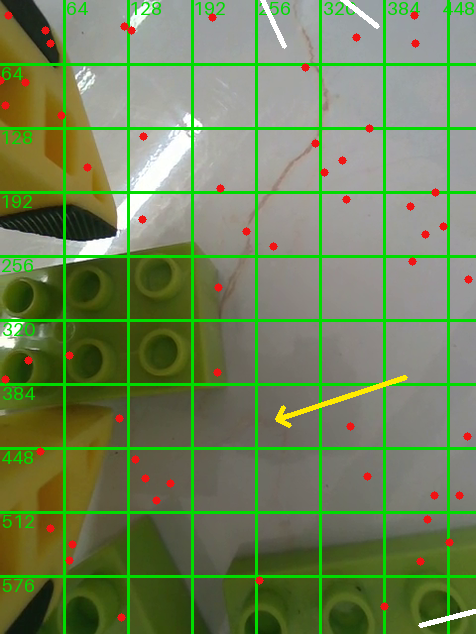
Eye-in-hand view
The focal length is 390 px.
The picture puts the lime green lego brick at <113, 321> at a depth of 8 centimeters.
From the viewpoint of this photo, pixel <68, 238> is 9 centimeters away.
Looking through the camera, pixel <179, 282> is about 8 centimeters away.
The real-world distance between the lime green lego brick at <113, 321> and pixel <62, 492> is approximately 3 centimeters.
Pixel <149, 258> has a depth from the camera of 8 centimeters.
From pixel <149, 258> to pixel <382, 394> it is 6 centimeters.
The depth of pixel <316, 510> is 9 centimeters.
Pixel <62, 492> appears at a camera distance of 7 centimeters.
